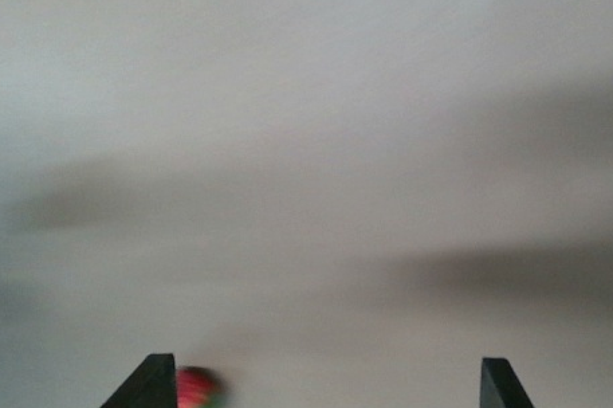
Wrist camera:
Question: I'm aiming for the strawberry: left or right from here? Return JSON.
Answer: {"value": "left"}

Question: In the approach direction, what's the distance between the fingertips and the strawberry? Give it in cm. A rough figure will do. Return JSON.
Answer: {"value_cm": 15}

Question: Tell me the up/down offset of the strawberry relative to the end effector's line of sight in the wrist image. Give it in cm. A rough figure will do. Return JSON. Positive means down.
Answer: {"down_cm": 9}

